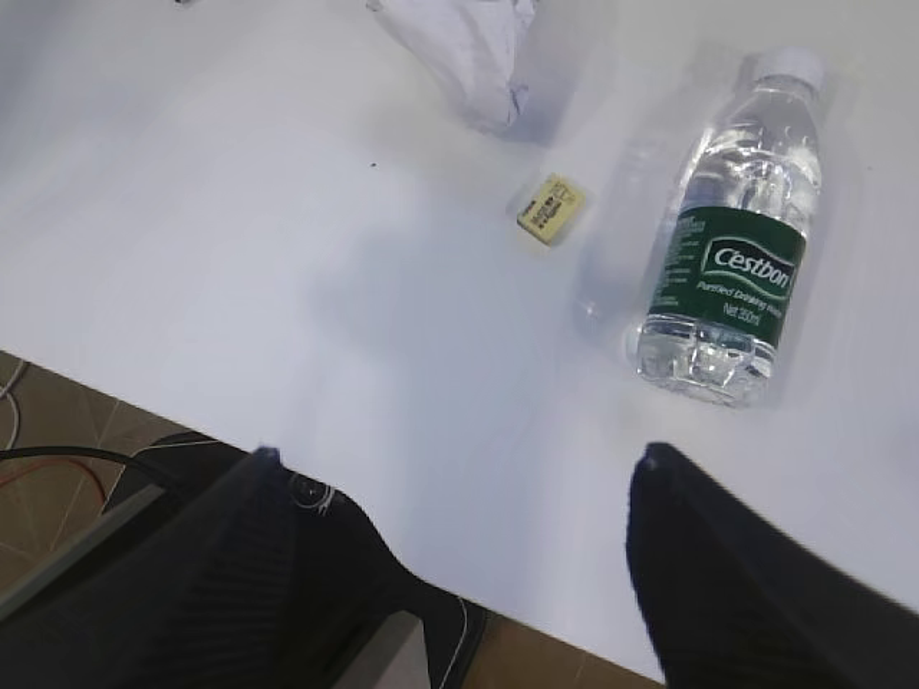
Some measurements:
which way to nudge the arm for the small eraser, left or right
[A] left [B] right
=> B
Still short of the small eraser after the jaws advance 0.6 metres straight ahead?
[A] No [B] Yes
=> A
